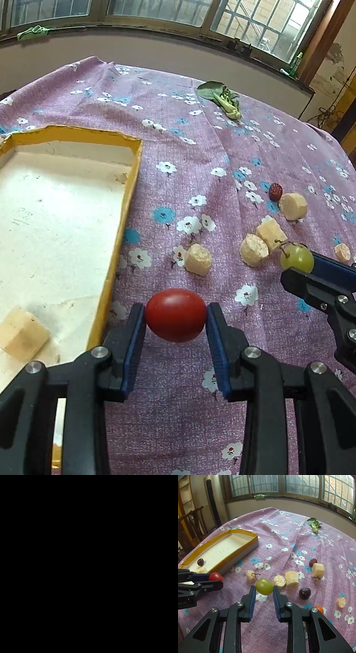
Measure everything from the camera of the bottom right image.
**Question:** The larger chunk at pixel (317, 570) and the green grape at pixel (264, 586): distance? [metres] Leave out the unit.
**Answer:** 0.148

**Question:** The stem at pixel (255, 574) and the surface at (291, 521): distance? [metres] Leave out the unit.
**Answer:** 0.423

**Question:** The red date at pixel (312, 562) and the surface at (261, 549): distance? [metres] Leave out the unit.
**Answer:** 0.172

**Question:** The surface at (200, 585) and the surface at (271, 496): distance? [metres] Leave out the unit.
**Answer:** 1.487

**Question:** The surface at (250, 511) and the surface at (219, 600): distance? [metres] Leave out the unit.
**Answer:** 1.721

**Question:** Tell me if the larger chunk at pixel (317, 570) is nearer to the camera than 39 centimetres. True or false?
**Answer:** true

